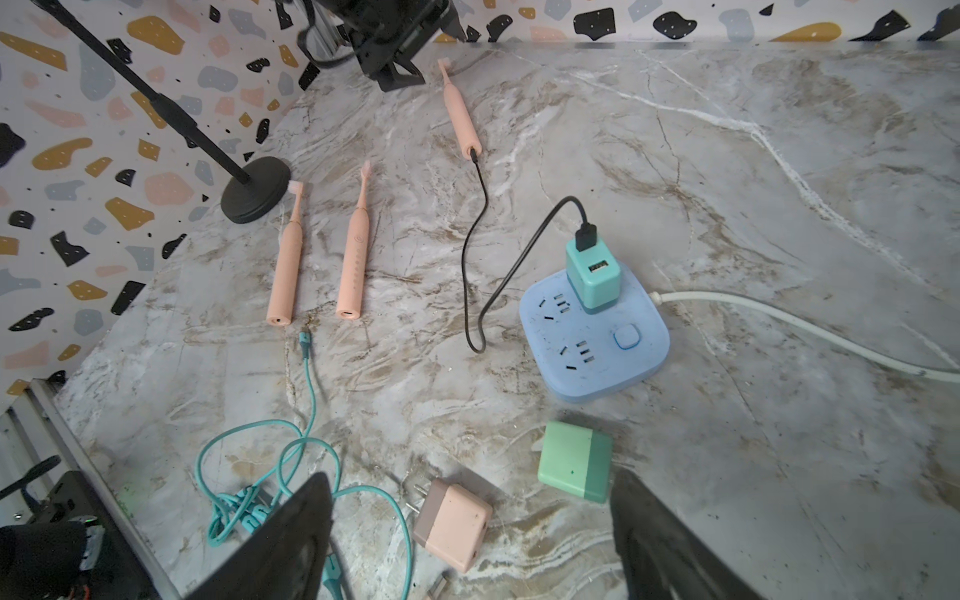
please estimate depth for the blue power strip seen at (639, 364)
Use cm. ~24 cm
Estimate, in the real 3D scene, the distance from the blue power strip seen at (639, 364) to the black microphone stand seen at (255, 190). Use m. ~0.55 m
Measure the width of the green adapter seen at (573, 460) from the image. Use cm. ~4 cm
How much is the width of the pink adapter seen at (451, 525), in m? ~0.05 m
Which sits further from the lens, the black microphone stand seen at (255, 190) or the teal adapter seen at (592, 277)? the black microphone stand
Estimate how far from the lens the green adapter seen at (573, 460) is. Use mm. ~228 mm
